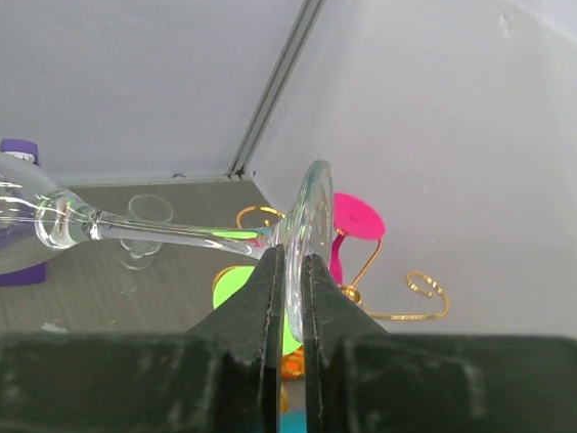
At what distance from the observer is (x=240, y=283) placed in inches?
12.96

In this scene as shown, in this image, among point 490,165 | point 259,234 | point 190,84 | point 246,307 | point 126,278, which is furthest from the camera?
point 190,84

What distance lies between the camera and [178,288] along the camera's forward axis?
0.74m

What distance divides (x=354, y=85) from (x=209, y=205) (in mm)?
384

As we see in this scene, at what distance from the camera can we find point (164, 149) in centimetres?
96.1

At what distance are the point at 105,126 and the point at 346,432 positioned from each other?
906 millimetres

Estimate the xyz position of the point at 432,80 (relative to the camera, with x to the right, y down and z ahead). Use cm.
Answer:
(23.8, -22.5, 71.9)

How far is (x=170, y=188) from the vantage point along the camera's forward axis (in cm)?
92.7

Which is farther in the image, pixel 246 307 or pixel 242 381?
pixel 246 307

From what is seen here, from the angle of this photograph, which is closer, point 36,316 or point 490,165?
point 36,316

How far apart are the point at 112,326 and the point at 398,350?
683 mm

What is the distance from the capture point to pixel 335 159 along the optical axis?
35.07 inches

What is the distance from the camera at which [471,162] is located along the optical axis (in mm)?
682

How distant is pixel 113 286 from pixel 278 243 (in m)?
0.61

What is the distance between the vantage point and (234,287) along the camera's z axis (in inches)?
12.78

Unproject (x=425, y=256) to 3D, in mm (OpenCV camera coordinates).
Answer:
(236, 69, 758)

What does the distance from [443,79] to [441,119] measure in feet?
0.21

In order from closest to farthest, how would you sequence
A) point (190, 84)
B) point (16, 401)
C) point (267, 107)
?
point (16, 401)
point (190, 84)
point (267, 107)

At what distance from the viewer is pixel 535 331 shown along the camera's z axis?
0.63 metres

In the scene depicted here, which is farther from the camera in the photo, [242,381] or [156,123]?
[156,123]

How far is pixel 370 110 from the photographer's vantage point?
0.82 meters

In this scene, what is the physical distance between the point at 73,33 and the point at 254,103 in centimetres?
40.1

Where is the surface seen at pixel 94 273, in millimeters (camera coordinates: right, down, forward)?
(-302, 89, 698)
